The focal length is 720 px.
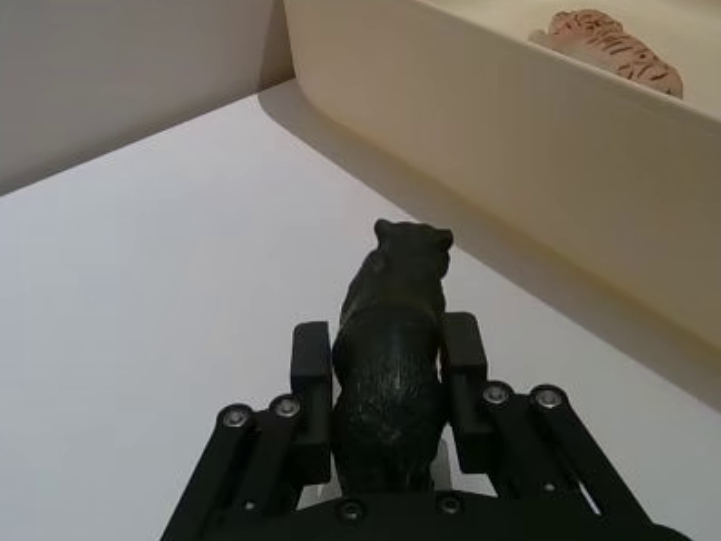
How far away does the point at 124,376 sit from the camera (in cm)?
21.1

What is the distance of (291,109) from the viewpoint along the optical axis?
324 mm

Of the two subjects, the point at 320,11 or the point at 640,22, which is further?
the point at 640,22

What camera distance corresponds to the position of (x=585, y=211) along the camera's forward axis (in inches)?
8.57

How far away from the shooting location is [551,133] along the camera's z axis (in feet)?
0.685

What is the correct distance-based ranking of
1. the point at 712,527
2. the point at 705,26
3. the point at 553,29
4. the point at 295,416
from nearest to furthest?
1. the point at 295,416
2. the point at 712,527
3. the point at 553,29
4. the point at 705,26

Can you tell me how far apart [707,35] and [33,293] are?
1.135 feet

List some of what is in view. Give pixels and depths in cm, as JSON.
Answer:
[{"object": "small black toy animal", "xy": [389, 354], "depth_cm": 16.1}]

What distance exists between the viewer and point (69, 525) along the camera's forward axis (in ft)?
0.585

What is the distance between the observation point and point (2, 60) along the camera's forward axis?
0.792 feet

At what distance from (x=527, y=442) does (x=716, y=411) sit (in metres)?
0.091

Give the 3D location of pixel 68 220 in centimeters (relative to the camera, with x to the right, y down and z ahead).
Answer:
(-10.6, -1.8, 25.8)

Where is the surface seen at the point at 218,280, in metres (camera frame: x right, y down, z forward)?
(-0.048, 0.003, 0.242)

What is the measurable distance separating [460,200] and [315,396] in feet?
0.440

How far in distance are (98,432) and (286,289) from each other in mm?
74

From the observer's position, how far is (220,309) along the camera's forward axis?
0.232m

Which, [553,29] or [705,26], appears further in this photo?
[705,26]

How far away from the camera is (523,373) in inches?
8.54
